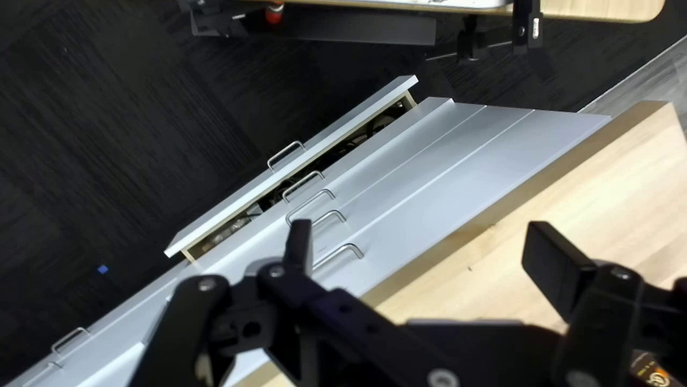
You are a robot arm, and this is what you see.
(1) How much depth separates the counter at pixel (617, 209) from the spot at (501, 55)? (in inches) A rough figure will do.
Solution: 33 in
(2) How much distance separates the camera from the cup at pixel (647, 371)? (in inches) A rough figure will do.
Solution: 18 in
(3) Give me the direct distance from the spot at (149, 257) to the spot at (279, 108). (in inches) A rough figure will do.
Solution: 25 in
